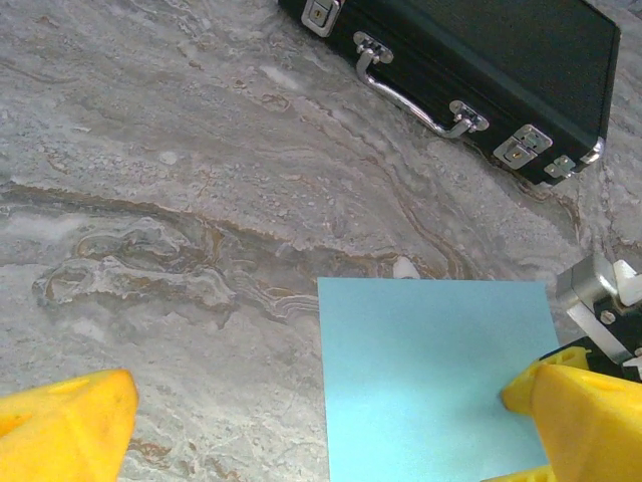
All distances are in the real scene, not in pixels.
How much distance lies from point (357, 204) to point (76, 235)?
0.182m

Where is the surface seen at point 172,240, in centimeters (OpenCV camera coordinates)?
(-9.4, -0.1, 24.0)

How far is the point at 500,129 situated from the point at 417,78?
0.078 m

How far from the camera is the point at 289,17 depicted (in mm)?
341

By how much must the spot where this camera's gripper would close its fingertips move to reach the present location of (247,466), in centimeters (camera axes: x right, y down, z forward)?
(-4.4, 8.6, 11.7)

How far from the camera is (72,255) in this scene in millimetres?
219

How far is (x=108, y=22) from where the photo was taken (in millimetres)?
281

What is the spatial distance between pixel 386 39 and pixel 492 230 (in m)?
0.175

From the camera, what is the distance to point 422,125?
1.136 feet

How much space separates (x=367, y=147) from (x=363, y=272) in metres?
0.107

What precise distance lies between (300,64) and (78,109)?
16.9cm

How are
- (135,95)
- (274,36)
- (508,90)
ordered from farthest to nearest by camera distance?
(274,36)
(508,90)
(135,95)

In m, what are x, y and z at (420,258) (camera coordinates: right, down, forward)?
(0.071, 0.013, 0.294)

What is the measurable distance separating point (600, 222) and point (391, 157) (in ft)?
0.740

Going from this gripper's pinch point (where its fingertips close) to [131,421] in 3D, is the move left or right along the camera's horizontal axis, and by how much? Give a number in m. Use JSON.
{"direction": "left", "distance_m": 0.048}

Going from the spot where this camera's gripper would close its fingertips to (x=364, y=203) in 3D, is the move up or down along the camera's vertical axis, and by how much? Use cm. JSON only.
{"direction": "up", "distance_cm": 6.4}

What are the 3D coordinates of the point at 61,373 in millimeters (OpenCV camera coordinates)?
(-134, 67, 198)

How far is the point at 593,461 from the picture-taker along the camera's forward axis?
7.4 centimetres

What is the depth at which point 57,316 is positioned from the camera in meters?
0.206

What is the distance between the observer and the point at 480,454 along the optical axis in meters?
0.254

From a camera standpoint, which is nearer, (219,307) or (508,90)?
(219,307)

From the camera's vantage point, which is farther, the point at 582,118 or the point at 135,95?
the point at 582,118

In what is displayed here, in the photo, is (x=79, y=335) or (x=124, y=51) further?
(x=124, y=51)

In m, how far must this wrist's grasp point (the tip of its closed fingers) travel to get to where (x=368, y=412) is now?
0.165

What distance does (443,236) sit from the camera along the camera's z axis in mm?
309

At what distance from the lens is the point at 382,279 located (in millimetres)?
277

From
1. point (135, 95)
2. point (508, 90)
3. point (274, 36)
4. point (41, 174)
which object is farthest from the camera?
point (274, 36)
